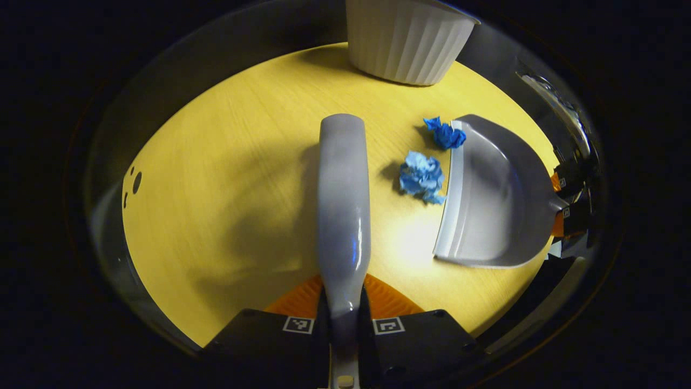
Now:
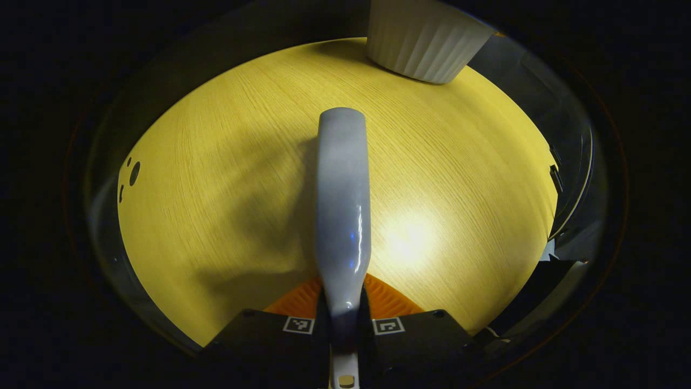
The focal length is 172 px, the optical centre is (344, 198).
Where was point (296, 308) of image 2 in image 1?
on the gripper
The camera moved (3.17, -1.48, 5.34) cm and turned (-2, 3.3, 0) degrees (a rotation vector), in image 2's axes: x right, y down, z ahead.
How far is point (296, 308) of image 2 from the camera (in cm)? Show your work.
Same point in image 1: it moves with the camera, so can't triangulate
Depth ≈ 8.2 cm
